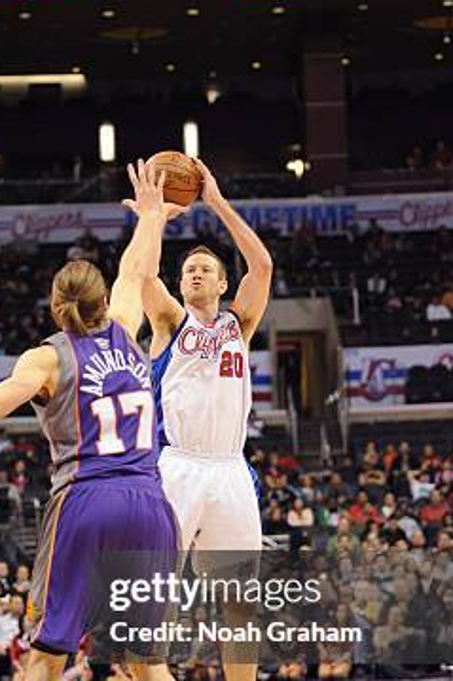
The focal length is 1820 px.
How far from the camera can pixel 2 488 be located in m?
26.0

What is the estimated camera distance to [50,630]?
6.40 meters

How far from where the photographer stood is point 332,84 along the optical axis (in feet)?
144

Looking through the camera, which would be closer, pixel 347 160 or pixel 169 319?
pixel 169 319

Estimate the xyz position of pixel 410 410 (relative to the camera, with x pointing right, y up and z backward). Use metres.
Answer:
(3.36, -1.28, -33.27)

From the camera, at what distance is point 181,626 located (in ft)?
52.1

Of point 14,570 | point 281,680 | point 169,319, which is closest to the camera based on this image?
point 169,319

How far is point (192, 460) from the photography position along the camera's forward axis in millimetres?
8195

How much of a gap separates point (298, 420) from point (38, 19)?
520 inches

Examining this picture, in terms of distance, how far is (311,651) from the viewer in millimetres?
19227

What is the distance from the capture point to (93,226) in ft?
130

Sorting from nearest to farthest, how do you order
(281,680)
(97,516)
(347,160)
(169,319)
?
1. (97,516)
2. (169,319)
3. (281,680)
4. (347,160)

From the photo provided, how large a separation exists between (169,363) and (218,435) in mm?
397

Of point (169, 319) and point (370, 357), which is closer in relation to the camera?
point (169, 319)

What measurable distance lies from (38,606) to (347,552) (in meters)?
12.6

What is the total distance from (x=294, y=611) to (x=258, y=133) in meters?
31.1

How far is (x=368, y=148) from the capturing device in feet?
163

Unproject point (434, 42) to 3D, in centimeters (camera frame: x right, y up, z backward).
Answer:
(530, 756, -4672)

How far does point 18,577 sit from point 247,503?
13.3 metres

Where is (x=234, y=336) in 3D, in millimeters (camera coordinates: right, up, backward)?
(34, 17, -8144)

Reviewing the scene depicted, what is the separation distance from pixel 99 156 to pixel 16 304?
45.2 feet

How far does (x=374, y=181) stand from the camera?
43.3 meters

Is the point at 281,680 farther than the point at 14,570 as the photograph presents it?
No
